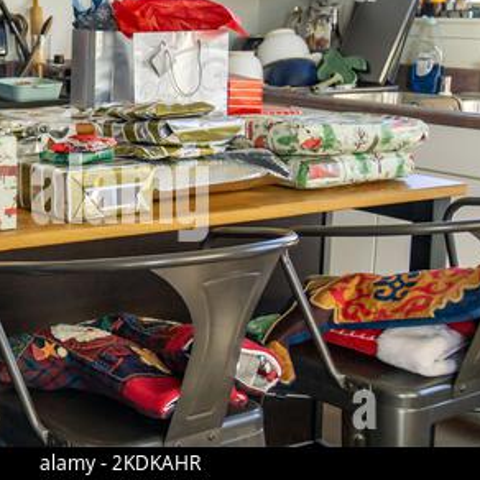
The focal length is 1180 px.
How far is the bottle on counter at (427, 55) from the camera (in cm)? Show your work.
Edge pixels: (431, 17), (424, 93)
Real size ≈ 30.7 cm
Size in pixels = √((431 − 424)² + (93 − 17)²) = 76 px
Depth = focal length × real size / size in pixels = 1180 × 30.7 / 76 = 476.7 cm
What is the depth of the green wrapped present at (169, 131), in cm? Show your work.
Edge pixels: (110, 131), (243, 131)
Real size ≈ 25.5 cm
Size in pixels = 243 − 110 = 133 px
Depth = focal length × real size / size in pixels = 1180 × 25.5 / 133 = 226.2 cm
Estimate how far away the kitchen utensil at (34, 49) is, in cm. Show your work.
Edge pixels: (51, 15), (22, 76)
Real size ≈ 28.0 cm
Size in pixels = √((51 − 22)² + (76 − 15)²) = 68 px
Depth = focal length × real size / size in pixels = 1180 × 28.0 / 68 = 485.9 cm
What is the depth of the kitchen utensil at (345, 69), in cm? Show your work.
Edge pixels: (317, 67), (367, 67)
Real size ≈ 20.8 cm
Size in pixels = 367 − 317 = 50 px
Depth = focal length × real size / size in pixels = 1180 × 20.8 / 50 = 490.9 cm
